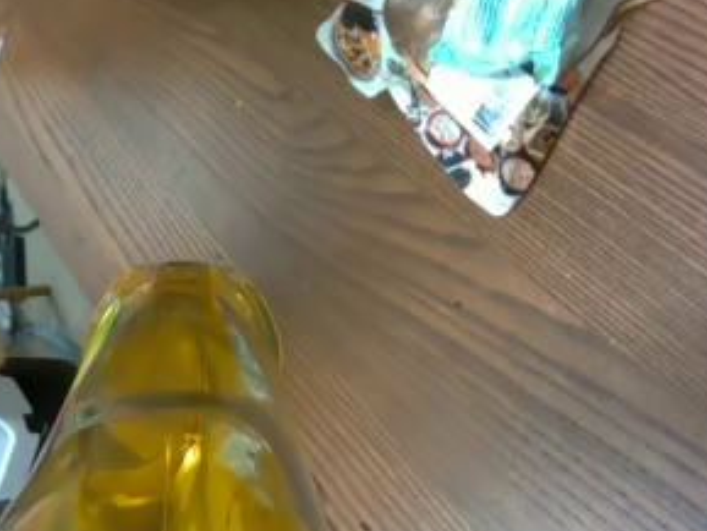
Quick one: the surface at (654,289) or the surface at (387,387), which is farther out from the camera?
The surface at (387,387)
Quick one: the surface at (170,253) or the surface at (18,466), which is farther out from the camera?
The surface at (170,253)
Quick one: the surface at (377,363) or the surface at (18,241), which is farther out from the camera?
The surface at (18,241)
